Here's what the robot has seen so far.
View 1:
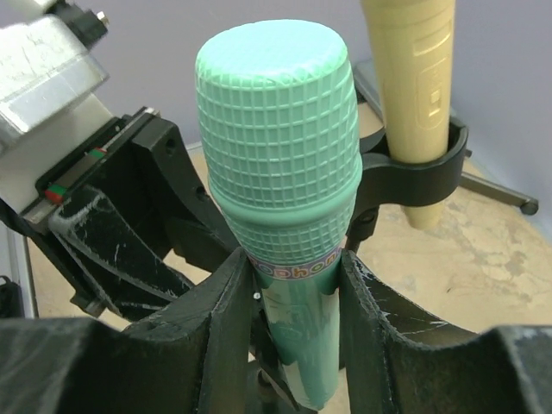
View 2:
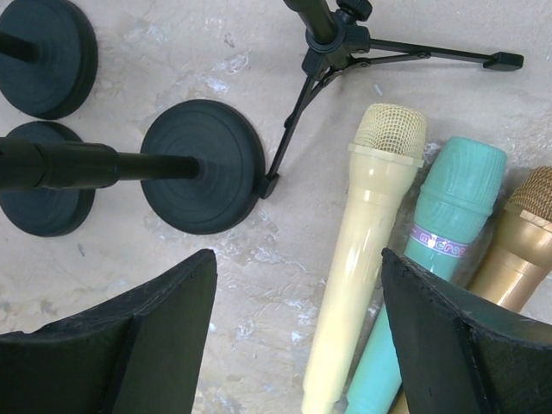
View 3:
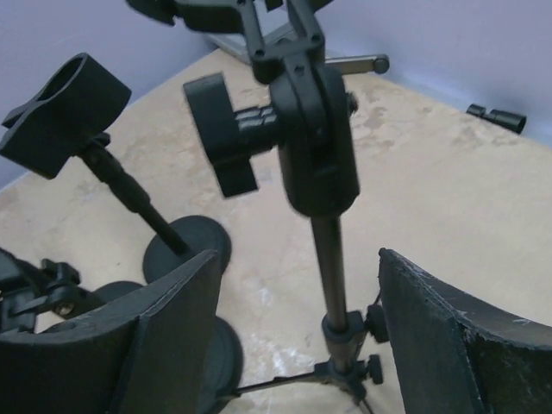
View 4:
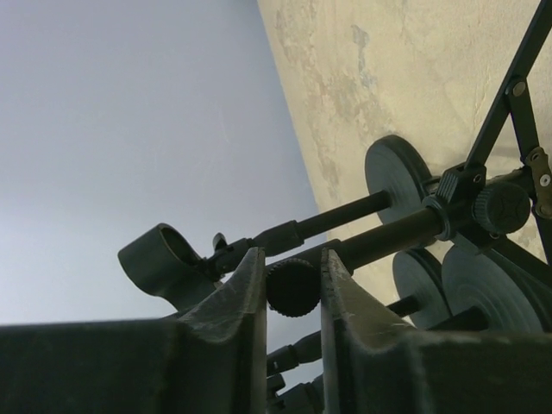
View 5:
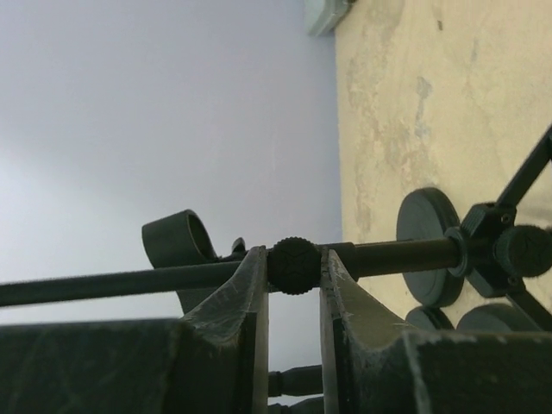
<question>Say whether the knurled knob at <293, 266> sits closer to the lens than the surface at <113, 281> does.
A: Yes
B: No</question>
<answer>A</answer>
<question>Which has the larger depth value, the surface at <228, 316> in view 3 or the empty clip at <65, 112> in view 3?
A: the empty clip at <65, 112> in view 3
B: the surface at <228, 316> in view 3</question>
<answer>B</answer>
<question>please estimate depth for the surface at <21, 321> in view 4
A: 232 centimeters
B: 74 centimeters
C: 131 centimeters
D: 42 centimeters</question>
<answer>B</answer>
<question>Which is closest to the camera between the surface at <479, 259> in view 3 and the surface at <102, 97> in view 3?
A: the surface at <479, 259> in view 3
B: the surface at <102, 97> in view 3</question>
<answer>B</answer>
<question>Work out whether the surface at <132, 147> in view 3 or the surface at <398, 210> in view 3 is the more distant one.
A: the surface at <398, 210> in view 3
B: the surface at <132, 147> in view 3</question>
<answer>B</answer>
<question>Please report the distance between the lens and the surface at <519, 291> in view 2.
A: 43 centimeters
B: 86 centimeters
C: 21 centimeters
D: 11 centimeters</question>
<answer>C</answer>
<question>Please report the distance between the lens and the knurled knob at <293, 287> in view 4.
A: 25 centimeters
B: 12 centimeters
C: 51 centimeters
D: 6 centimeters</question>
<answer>B</answer>
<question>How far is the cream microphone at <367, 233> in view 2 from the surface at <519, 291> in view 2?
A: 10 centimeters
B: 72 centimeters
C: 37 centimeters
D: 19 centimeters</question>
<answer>A</answer>
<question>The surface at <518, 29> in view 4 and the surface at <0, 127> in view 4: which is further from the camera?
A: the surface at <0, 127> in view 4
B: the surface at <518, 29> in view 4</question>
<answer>A</answer>
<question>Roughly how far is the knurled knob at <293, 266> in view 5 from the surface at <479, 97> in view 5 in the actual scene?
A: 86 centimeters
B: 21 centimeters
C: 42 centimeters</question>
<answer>B</answer>
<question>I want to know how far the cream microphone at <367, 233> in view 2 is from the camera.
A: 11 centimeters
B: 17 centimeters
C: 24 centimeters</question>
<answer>C</answer>
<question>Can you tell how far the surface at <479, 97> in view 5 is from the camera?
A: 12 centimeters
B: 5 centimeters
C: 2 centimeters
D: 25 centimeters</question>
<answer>D</answer>
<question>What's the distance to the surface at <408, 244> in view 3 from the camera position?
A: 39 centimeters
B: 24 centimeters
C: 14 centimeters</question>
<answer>A</answer>
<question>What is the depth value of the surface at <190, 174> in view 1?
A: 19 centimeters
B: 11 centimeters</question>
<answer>A</answer>
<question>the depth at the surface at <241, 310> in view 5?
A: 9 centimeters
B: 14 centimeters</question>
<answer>A</answer>
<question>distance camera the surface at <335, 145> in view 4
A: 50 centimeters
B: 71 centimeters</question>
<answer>A</answer>
